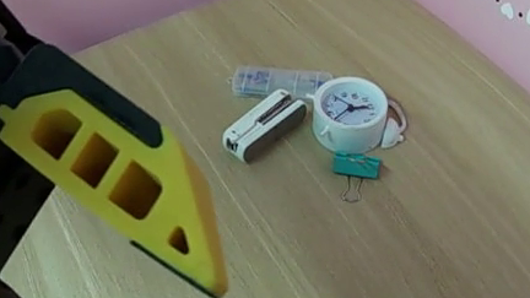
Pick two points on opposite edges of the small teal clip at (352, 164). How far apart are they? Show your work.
Physical size ≈ 5.1 cm
Edge pixels: (334, 162), (379, 169)
Size in the image = sqrt((379 - 334)^2 + (169 - 162)^2) = 46 px
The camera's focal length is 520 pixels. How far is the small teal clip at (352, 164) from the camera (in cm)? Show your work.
Depth = focal length * physical size / size in the image = 520 * 5.1 / 46 = 57.7 cm
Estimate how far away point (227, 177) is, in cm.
57.4
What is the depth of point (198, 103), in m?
0.658
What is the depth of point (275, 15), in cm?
77.3
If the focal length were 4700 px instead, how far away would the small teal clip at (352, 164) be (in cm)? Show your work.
Depth = focal length * physical size / size in the image = 4700 * 5.1 / 46 = 521.1 cm
